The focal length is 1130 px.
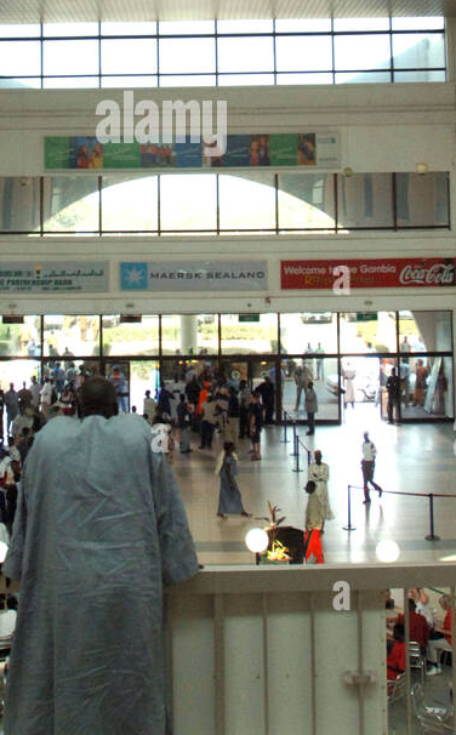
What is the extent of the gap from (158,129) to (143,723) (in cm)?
2419

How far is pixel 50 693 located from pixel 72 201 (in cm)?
2421

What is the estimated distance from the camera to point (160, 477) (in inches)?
156

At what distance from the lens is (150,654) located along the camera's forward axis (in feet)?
12.8

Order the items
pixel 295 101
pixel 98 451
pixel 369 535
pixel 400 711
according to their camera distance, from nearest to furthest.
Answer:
pixel 98 451
pixel 400 711
pixel 369 535
pixel 295 101

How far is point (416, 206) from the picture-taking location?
90.6ft

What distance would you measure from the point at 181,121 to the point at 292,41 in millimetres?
3521

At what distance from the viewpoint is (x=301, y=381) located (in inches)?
1100

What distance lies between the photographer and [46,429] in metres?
4.01

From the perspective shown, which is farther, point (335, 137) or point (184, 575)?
point (335, 137)

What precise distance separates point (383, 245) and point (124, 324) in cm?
657

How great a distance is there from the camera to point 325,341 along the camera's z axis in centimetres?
2791

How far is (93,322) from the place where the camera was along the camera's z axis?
27611mm

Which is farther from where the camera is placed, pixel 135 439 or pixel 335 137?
pixel 335 137

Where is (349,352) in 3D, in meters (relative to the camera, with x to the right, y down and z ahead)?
(2.95, -0.42, 27.98)

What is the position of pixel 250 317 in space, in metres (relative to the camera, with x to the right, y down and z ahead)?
(0.54, -1.25, 27.78)

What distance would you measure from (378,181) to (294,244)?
264 cm

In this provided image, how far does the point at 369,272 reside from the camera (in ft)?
90.1

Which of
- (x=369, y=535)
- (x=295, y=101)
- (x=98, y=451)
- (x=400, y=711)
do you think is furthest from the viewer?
(x=295, y=101)

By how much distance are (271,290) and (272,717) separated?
23.5 metres

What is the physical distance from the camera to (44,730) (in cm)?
390

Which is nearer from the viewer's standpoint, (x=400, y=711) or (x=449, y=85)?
(x=400, y=711)

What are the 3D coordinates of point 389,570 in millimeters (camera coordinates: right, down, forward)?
(561, 693, 4163)
